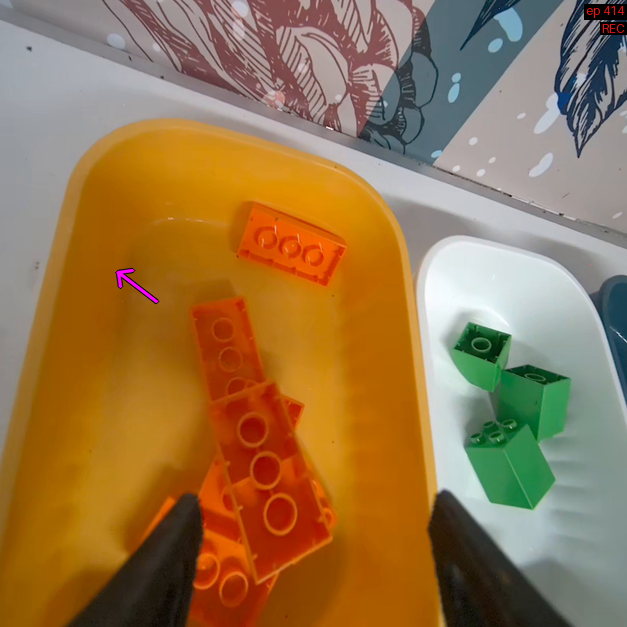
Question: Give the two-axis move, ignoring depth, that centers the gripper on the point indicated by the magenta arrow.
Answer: left 10.3 centimeters / up 1.8 centimeters

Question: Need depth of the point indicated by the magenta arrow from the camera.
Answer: 18.9 centimeters

